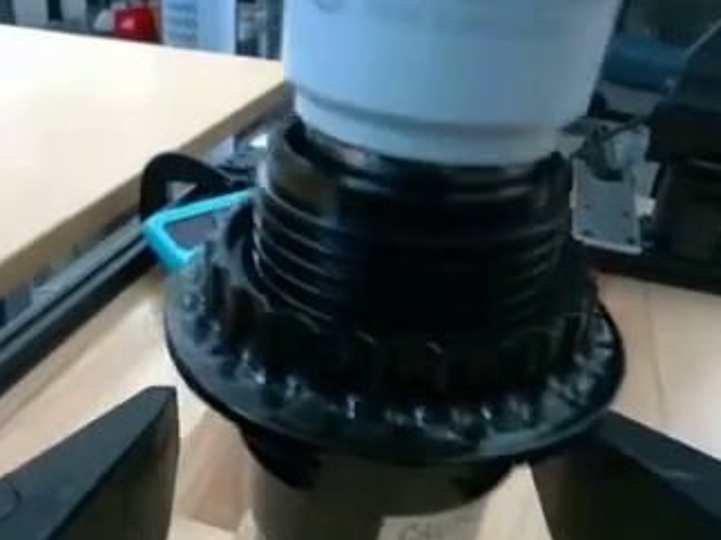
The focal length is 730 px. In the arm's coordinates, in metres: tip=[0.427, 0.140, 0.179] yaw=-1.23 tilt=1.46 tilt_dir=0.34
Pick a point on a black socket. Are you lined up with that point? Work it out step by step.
Black socket: at (385, 534)
Going straight down, the gripper lands: below the image
Error right in the image ≈ 0.002 m
Error up in the image ≈ -0.024 m, after correcting for the viewing angle (in raw pixels, the point is above the landing spot)
Image right, in the arm's axes = (cos(yaw), sin(yaw)) = (cos(-1.23), sin(-1.23)) = (0.334, -0.942)
Image up, in the arm's axes = (-sin(yaw), cos(yaw)) = (0.942, 0.334)
Move = error right × image right + error up × image up = 0.002 × (0.334, -0.942) + (-0.024) × (0.942, 0.334) = (-0.022, -0.010) m
New position = tip + move = (0.427, 0.140) + (-0.022, -0.010) = (0.405, 0.130) m
Distance to move = √((-0.022)² + (-0.010)²) = 0.024 m
Lined up (within 0.02 m)? 0.024 ≥ 0.02, so no
